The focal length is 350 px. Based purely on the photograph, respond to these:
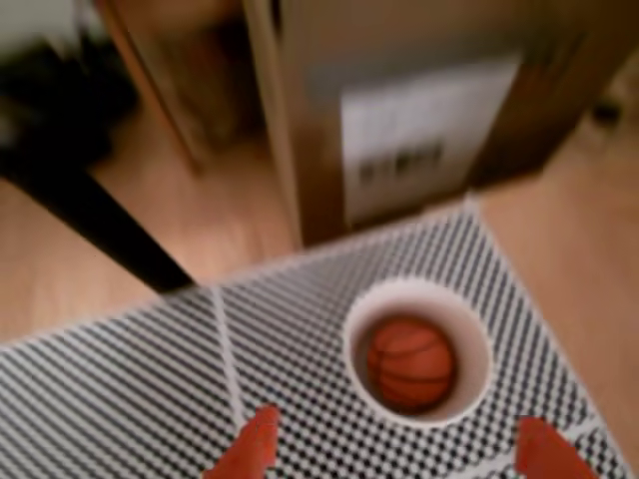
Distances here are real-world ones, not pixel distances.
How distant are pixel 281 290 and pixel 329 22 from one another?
23.5 centimetres

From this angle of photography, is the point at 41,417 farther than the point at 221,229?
No

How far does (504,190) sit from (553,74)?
20.7cm

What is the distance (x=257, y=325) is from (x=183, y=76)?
73.2 cm

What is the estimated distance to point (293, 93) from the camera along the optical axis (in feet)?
1.12

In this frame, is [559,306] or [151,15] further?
[151,15]

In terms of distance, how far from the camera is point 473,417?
0.28m

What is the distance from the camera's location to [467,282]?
32.5cm

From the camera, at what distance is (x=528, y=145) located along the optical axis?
22.62 inches

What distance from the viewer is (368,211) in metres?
0.60

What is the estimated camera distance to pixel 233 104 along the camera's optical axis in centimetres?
92.0

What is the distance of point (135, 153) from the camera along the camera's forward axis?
1.01m

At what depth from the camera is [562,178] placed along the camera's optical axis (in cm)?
36.5

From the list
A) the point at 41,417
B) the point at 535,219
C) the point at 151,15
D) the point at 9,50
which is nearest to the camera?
the point at 41,417

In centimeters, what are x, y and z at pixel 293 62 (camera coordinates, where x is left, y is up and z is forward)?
(2.2, 16.4, 31.1)

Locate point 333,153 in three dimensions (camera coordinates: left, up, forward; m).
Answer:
(-0.020, 0.116, 0.439)

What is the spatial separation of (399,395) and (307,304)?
112mm

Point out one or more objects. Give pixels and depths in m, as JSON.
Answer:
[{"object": "orange basketball", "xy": [410, 364], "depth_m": 0.259}, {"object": "dark bar", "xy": [100, 224], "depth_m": 0.240}, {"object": "cardboard box", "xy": [420, 131], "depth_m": 0.458}, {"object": "white cup", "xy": [470, 339], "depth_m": 0.232}]
